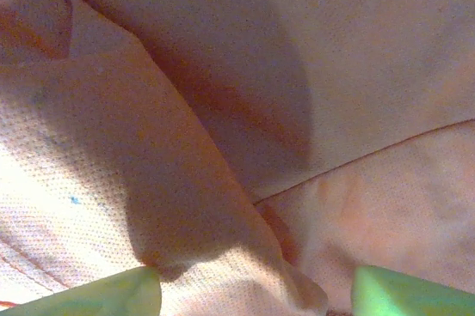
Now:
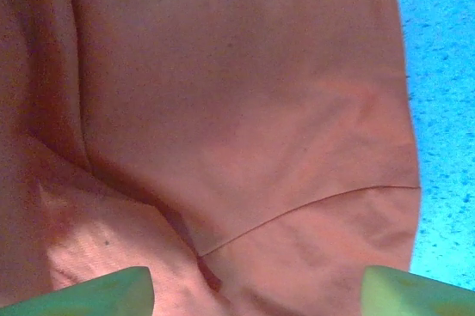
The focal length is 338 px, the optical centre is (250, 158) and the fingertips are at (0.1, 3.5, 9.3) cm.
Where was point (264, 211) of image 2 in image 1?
[391, 129]
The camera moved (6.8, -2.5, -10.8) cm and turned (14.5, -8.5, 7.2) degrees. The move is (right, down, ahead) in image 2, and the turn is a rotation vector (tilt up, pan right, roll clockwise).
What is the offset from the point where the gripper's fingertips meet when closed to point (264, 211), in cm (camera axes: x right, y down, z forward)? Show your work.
Same point in image 1: (391, 129)
Lens distortion: small
Corrected for the turn = (391, 129) rotated by (-14.5, 8.5, -7.2) degrees = (455, 194)
Shift in x = 455 − 264 = 191 px
Pixels from centre = 455 − 250 = 205 px
Depth = (focal length × move right − pixels from centre × move ahead) ÷ shift = (338 × 6.8 − 205 × (-10.8)) ÷ 191 = (2298.4 − (-2214)) ÷ 191 = 4512.4 ÷ 191 = 23.6 cm
Right of the camera = (x − centre x) × depth ÷ focal length = (264 − 250) × 23.6 ÷ 338 = 1.0 cm
Down from the camera = (y − centre y) × depth ÷ focal length = (211 − 158) × 23.6 ÷ 338 = 3.7 cm
From the fingertips = (right, down, depth) − fingertips = (1.0, 3.7, 23.6) − (0.1, 3.5, 9.3) = (0.9, 0.2, 14.3) cm
Is that point where the fingertips would close? no
